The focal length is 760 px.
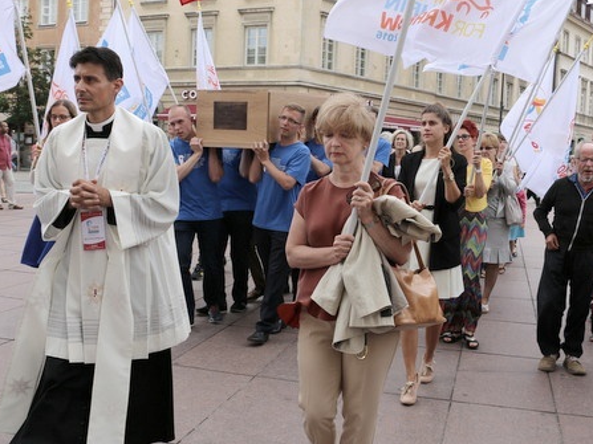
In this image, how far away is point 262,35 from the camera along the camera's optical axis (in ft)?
126

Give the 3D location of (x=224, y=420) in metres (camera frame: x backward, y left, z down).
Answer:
(-4.50, 0.43, 1.18)

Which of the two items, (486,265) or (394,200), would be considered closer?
(394,200)

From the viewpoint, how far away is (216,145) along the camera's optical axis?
6.46m

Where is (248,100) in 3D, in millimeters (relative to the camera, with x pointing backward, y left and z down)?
(-6351, 400, -1021)

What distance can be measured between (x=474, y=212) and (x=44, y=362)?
425cm

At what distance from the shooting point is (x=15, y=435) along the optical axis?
11.5 feet

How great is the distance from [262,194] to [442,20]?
2.13m

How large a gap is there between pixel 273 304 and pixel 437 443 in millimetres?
2402

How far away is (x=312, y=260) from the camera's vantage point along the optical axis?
10.7ft

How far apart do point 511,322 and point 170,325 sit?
195 inches

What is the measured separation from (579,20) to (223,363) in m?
66.9

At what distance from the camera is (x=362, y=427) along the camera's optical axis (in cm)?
324

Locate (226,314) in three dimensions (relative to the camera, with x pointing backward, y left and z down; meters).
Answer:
(-7.48, 0.70, 0.92)

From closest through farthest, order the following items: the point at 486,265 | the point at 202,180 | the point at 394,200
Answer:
the point at 394,200 → the point at 202,180 → the point at 486,265

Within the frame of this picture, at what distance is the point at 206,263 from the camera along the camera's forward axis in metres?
7.12

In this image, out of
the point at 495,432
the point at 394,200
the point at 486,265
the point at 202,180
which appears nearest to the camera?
the point at 394,200

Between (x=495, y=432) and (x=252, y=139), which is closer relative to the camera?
(x=495, y=432)

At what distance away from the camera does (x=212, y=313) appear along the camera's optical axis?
7.09 m

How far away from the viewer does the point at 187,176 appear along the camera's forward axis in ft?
22.6

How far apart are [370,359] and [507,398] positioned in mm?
2363

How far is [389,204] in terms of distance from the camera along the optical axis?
310 centimetres

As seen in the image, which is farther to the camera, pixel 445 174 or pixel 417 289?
pixel 445 174
